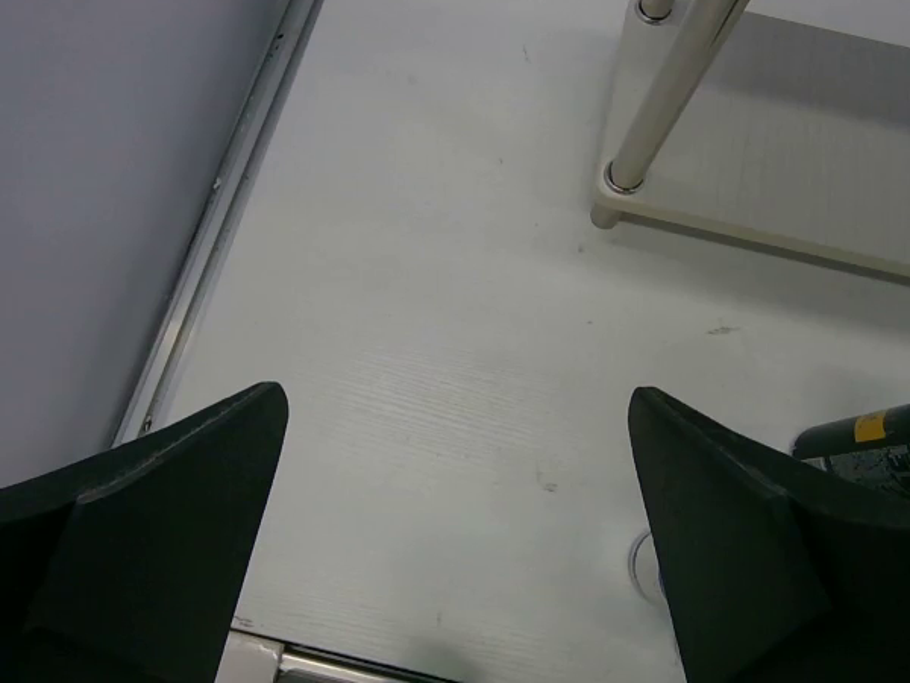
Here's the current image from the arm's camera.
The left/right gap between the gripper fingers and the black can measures 24.2 centimeters to the right.
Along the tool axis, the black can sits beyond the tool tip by 7.2 centimeters.
